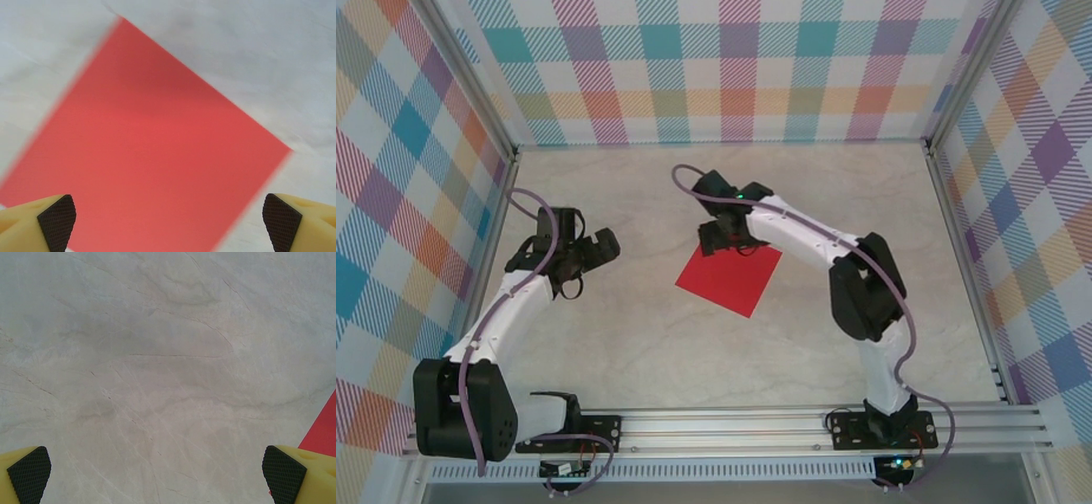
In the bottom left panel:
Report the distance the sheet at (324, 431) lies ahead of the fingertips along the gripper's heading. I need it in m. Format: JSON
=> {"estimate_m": 0.136}
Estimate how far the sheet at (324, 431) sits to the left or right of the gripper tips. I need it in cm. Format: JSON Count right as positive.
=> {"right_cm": 20.5}
